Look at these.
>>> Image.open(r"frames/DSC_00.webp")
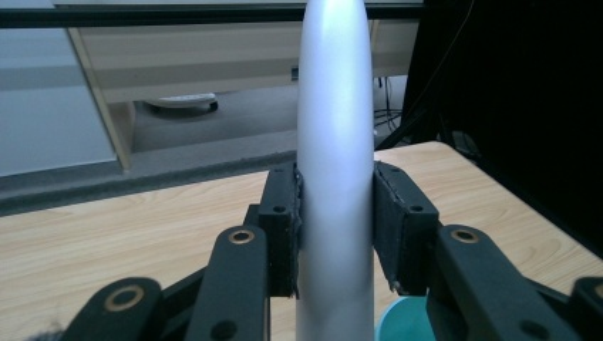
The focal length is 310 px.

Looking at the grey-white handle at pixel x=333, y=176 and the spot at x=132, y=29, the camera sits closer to the grey-white handle at pixel x=333, y=176.
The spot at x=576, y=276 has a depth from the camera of 34 cm.
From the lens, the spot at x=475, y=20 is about 108 cm away.
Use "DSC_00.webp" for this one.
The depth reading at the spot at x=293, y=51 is 132 cm.
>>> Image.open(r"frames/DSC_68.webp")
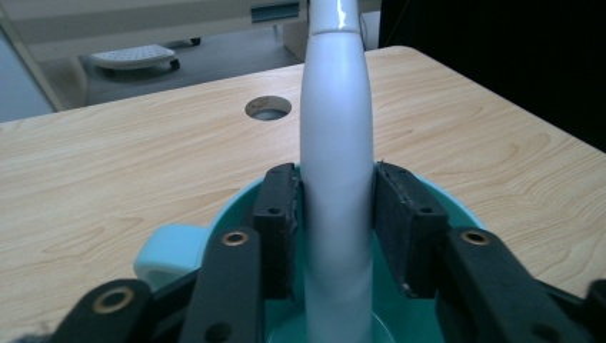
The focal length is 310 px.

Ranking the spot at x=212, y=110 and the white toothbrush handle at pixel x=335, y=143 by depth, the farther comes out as the spot at x=212, y=110.
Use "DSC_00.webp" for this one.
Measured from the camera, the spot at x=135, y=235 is 36 cm away.
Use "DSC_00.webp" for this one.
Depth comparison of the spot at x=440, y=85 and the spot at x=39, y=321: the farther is the spot at x=440, y=85.
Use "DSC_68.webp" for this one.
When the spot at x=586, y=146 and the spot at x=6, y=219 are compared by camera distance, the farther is the spot at x=586, y=146.
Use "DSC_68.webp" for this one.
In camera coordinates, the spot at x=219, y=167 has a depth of 26 cm.
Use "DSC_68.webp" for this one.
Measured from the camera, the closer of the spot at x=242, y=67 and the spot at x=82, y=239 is the spot at x=82, y=239.
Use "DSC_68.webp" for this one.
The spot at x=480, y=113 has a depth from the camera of 32 cm.
